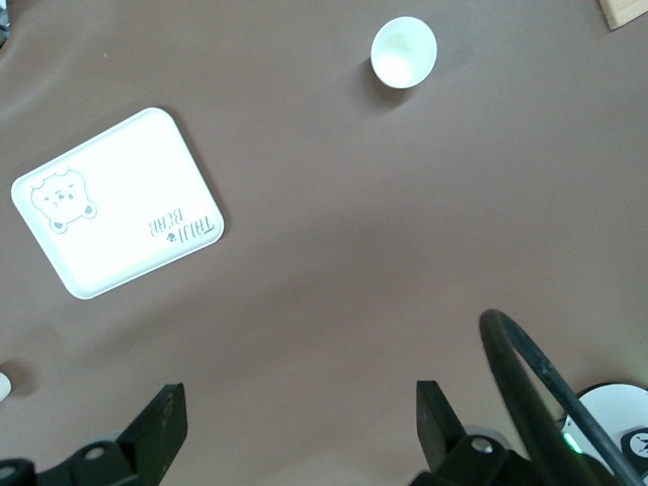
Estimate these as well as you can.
Estimate the camera's range to the point at x=415, y=262. (Unit: millimetres) Just the number. 597
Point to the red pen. not in frame
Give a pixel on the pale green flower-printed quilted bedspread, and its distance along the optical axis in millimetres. no pale green flower-printed quilted bedspread visible
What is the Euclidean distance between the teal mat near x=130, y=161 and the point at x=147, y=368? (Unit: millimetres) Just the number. no teal mat in this image
